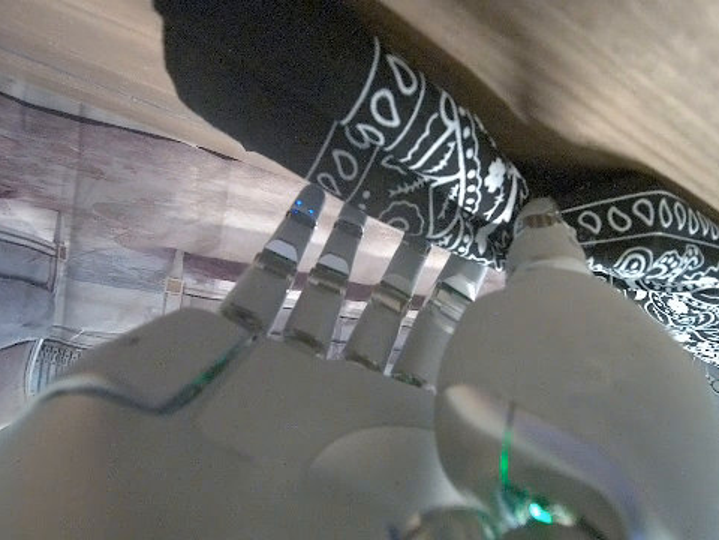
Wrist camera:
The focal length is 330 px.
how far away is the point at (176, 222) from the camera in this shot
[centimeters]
59.6 centimeters
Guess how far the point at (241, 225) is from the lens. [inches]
24.2 inches
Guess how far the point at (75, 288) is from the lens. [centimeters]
58.9 centimeters
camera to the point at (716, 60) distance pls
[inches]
2.6 inches
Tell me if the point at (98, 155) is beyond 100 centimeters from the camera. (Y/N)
N
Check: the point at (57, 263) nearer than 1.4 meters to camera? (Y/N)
Y
